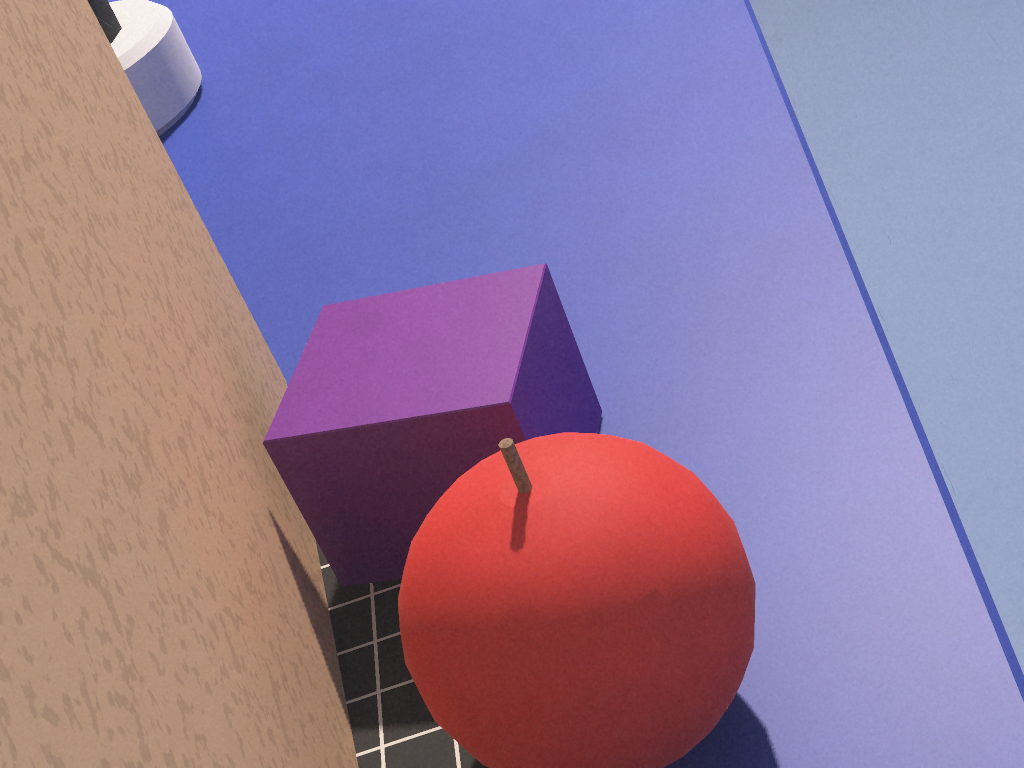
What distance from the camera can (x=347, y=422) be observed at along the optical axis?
0.313 m

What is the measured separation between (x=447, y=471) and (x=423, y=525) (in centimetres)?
4.9

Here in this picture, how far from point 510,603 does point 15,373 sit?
0.293 feet

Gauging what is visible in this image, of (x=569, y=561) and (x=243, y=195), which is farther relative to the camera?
(x=243, y=195)

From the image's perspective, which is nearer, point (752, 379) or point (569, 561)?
point (569, 561)

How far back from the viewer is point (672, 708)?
9.66 inches

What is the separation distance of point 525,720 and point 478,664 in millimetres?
12

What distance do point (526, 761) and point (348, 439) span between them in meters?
0.089

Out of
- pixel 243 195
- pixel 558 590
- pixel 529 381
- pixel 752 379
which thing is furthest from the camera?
pixel 243 195

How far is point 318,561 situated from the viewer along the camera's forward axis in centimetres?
35.1

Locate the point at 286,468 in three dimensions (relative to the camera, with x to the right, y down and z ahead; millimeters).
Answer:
(-48, 18, 322)

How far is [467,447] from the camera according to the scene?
0.310m

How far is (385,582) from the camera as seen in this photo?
33.9cm

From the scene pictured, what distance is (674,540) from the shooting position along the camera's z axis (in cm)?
24.7

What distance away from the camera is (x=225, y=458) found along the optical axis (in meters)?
0.295

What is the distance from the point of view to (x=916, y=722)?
0.867ft

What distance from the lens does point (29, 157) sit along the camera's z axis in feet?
0.788

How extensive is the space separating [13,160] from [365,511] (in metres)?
0.122

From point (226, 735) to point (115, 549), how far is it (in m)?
0.034

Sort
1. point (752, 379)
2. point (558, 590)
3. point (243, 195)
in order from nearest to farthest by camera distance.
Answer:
point (558, 590), point (752, 379), point (243, 195)

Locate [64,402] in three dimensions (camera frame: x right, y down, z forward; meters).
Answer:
(-0.060, 0.002, 0.204)

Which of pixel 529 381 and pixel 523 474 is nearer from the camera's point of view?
pixel 523 474

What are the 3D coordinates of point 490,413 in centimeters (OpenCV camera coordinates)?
(-0.4, 0.6, 30.3)
